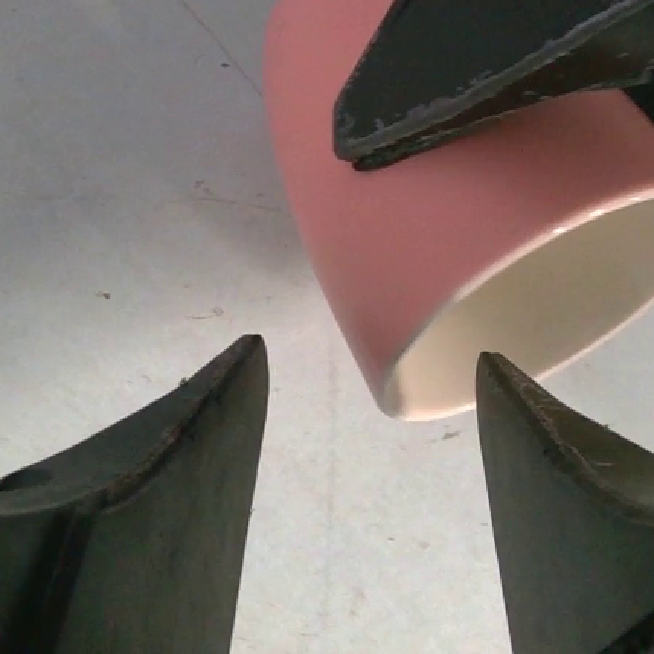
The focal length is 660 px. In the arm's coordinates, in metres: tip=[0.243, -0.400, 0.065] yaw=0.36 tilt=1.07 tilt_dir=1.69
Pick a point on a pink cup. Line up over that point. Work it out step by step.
Pink cup: at (499, 246)
Going straight down, the gripper lands at: (298, 372)
Gap right in the picture ≈ 0.002 m
Gap up in the picture ≈ 0.019 m
Picture right, in the arm's axes = (cos(yaw), sin(yaw)) = (cos(0.36), sin(0.36)) = (0.936, 0.352)
Picture up, in the arm's axes = (-sin(yaw), cos(yaw)) = (-0.352, 0.936)
Move = gap right × picture right + gap up × picture up = 0.002 × (0.936, 0.352) + 0.019 × (-0.352, 0.936) = (-0.005, 0.018) m
Target = tip + move = (0.243, -0.400) + (-0.005, 0.018) = (0.238, -0.382) m
Distance to move = √((-0.005)² + 0.018²) = 0.019 m
Lined up already (within 0.02 m)? 0.019 < 0.02, so yes
